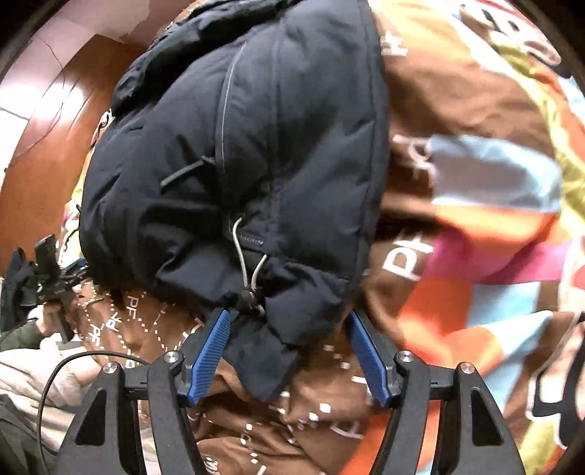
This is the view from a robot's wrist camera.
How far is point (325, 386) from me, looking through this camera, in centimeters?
11.1 cm
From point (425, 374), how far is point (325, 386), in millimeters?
66 mm
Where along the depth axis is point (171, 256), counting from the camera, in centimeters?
14.0 cm
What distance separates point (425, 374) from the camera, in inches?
2.4 in
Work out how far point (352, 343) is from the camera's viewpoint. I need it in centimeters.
10.4 cm
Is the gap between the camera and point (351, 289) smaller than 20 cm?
yes
